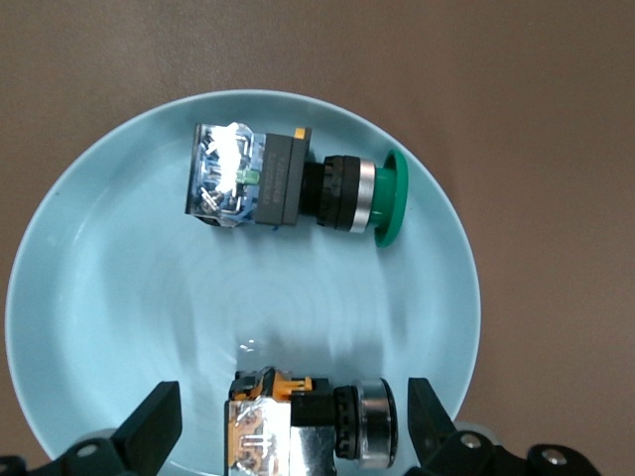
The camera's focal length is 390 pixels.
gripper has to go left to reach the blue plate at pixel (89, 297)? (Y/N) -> Y
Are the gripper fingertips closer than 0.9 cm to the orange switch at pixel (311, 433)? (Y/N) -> N
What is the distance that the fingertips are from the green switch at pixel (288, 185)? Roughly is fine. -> 3 in from the fingertips.
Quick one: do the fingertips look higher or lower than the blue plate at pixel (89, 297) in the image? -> In the image, the fingertips appear lower than the blue plate at pixel (89, 297).
